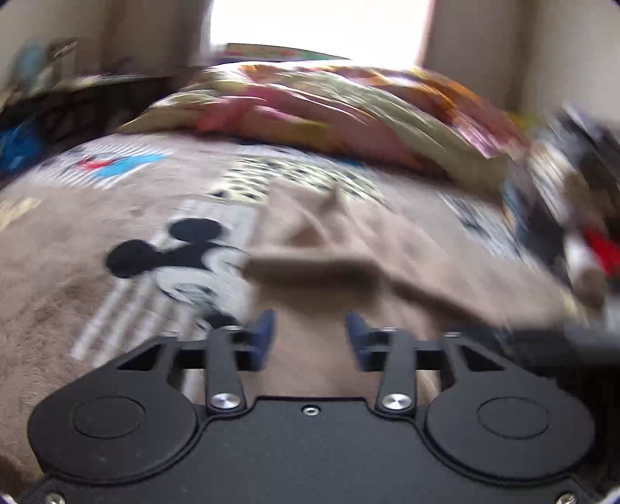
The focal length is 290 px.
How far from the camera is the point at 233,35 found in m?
1.386

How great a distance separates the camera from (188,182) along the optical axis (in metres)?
0.458

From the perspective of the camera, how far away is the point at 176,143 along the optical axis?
26.95 inches

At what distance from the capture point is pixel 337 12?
4.401ft

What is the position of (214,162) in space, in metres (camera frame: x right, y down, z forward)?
(-0.206, -0.185, 0.569)

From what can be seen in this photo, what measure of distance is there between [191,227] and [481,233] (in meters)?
0.498

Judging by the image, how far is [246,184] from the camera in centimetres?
47.6

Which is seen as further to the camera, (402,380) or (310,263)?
(310,263)

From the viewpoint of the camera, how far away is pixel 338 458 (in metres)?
0.046

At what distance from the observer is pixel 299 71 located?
1011 millimetres

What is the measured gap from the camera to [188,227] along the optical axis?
0.328 meters

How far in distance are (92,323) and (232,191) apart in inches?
12.21

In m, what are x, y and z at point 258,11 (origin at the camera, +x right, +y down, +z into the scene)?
(-0.334, -1.488, 1.316)

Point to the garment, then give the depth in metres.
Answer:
(348, 271), 0.251 metres

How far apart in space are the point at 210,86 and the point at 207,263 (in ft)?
2.977

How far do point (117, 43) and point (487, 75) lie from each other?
8.536ft

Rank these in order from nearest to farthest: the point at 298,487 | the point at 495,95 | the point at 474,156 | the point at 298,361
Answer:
the point at 298,487 < the point at 298,361 < the point at 474,156 < the point at 495,95

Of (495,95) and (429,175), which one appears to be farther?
(495,95)
